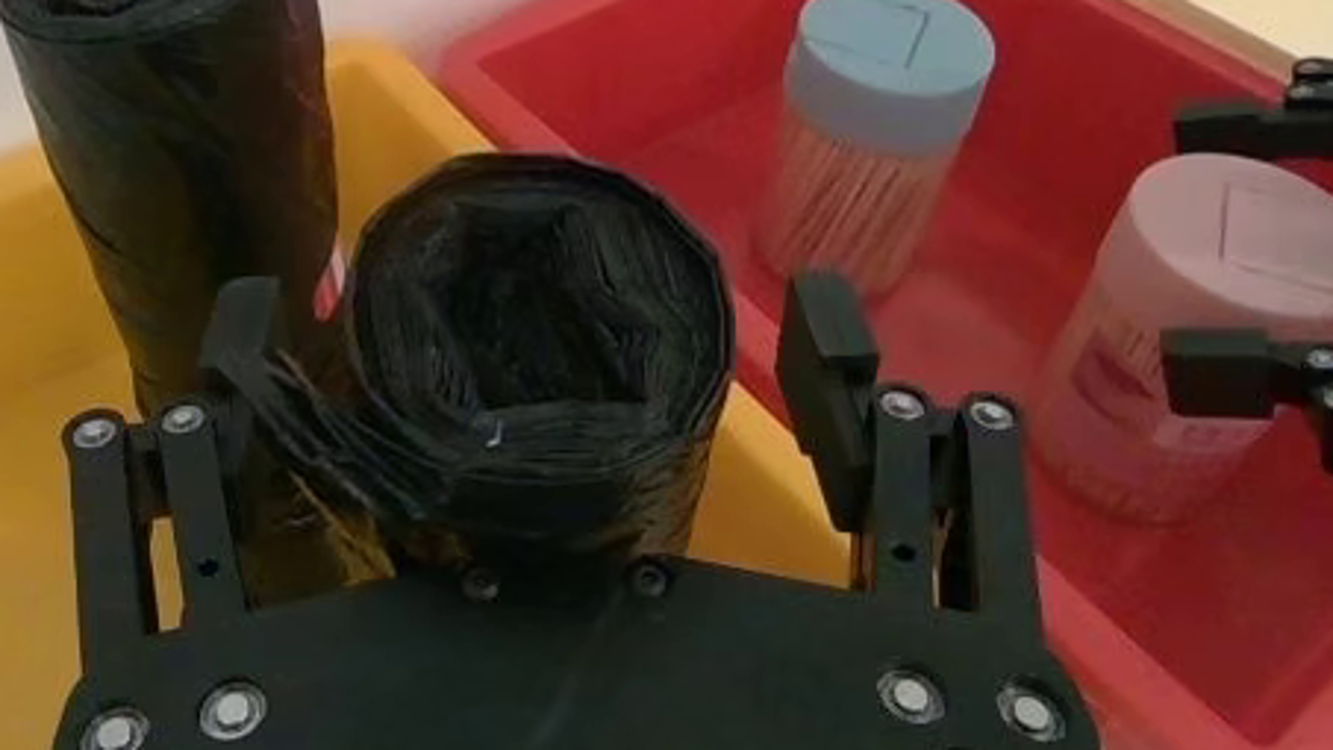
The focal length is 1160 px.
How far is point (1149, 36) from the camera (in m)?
0.32
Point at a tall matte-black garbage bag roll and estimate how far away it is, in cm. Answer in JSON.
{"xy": [157, 10], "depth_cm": 17.3}
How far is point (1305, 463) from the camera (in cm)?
30.1
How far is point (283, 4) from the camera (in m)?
0.18
